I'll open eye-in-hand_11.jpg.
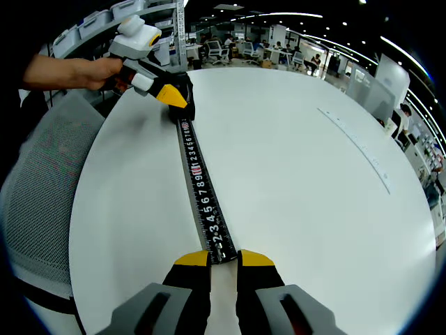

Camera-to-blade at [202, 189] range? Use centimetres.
Approximately 15 cm.
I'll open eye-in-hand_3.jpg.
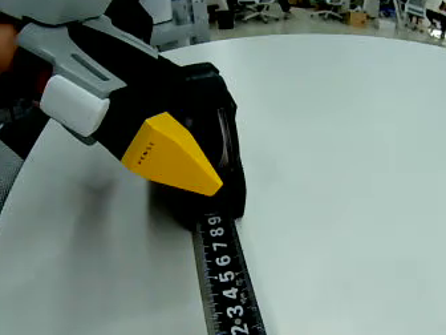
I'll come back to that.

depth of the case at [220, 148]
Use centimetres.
About 16 cm from the camera.
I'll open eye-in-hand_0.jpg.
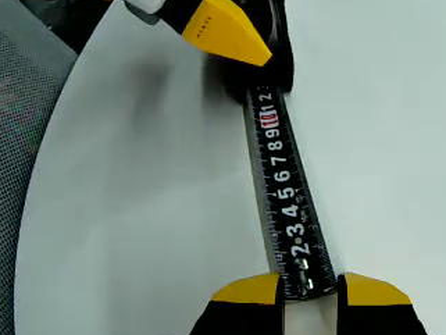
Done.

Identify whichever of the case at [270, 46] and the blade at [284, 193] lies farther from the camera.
I'd go with the case.
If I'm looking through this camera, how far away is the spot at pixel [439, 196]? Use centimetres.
13 cm.
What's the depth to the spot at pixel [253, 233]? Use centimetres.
15 cm from the camera.
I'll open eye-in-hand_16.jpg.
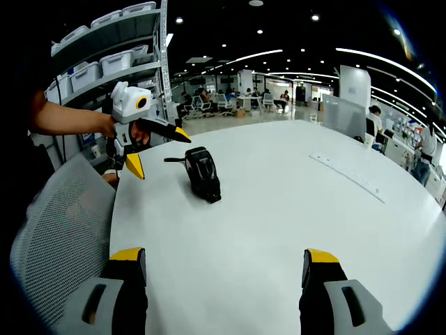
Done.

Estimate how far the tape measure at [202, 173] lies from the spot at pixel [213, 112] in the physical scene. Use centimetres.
My estimate is 507 cm.
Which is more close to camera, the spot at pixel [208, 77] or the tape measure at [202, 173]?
The nearer one is the tape measure at [202, 173].
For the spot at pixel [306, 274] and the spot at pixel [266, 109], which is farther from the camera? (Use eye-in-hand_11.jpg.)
That's the spot at pixel [266, 109].
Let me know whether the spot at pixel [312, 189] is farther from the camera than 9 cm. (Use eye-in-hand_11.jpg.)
Yep
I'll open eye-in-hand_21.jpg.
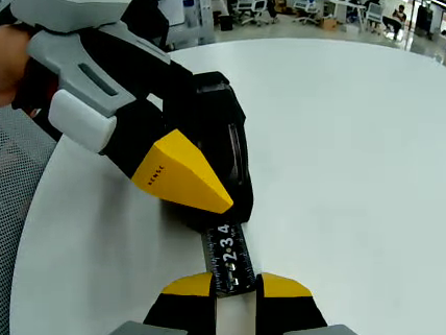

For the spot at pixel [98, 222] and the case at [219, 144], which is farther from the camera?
The spot at pixel [98, 222] is farther.
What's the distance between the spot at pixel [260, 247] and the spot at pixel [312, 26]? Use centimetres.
It's about 470 cm.
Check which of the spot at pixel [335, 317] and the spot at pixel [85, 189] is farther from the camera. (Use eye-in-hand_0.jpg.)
Probably the spot at pixel [85, 189].
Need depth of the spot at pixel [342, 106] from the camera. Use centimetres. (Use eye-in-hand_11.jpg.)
I'd estimate 38 cm.
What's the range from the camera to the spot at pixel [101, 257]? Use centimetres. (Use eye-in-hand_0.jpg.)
The camera is 17 cm from the spot at pixel [101, 257].
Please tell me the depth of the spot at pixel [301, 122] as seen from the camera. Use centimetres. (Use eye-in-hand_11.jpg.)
Roughly 26 cm from the viewpoint.
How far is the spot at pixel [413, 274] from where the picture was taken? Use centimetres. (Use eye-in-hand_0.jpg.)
About 11 cm.
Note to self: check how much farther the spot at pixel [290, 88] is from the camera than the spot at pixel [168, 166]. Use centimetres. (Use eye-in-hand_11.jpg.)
Around 21 cm deeper.
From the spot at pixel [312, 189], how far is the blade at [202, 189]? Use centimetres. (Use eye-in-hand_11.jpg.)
My estimate is 14 cm.
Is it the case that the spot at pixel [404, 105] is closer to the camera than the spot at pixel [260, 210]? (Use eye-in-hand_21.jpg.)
Nope
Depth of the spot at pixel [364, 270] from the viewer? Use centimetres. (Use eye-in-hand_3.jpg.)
I'd say 14 cm.
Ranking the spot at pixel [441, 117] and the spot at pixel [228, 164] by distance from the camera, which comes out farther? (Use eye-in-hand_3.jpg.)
My answer is the spot at pixel [441, 117].
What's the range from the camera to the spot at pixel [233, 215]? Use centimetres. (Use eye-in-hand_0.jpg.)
That's 16 cm.
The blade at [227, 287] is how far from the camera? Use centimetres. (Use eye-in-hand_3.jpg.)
Looks like 12 cm.
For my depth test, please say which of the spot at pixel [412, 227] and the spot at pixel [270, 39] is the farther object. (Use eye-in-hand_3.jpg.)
the spot at pixel [270, 39]
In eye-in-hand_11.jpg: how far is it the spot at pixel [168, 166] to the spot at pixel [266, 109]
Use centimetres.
Just about 23 cm.
